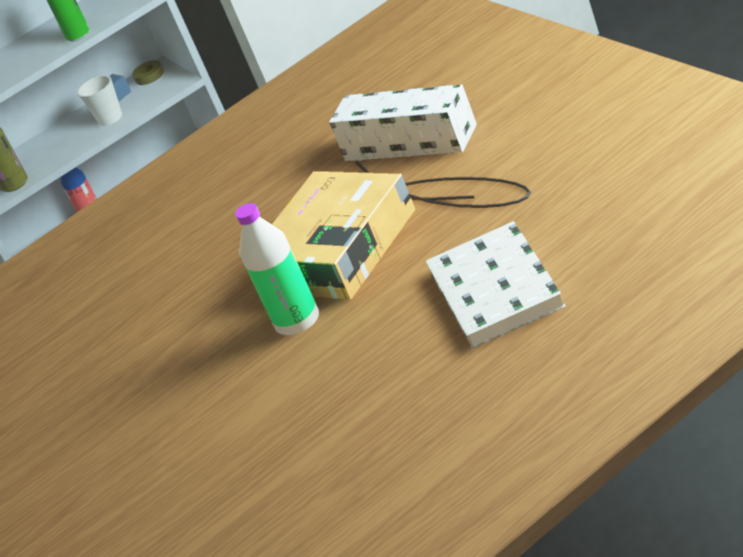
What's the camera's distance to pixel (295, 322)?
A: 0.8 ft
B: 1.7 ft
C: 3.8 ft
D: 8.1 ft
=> D: 8.1 ft
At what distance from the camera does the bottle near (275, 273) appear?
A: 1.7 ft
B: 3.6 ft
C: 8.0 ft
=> C: 8.0 ft
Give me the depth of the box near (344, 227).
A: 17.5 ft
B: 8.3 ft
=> B: 8.3 ft
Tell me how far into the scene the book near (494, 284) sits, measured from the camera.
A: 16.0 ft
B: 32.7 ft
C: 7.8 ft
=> C: 7.8 ft
